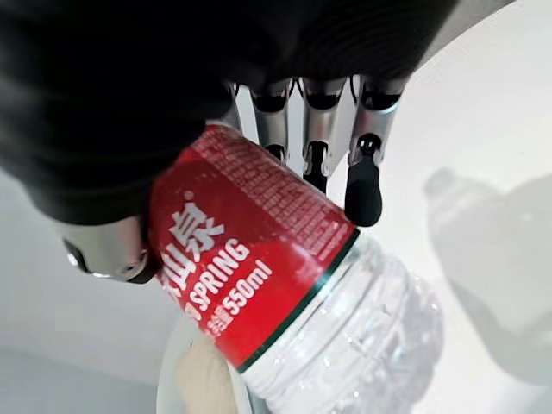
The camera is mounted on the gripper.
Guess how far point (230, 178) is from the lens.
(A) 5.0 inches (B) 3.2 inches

(B) 3.2 inches

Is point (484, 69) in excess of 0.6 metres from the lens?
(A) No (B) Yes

(A) No

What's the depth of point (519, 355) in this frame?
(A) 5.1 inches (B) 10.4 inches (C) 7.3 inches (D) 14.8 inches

(C) 7.3 inches

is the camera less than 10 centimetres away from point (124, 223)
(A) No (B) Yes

(B) Yes

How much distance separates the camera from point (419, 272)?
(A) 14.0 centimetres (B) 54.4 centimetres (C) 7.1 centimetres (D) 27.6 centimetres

(D) 27.6 centimetres

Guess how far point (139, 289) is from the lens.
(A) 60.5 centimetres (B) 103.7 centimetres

(B) 103.7 centimetres

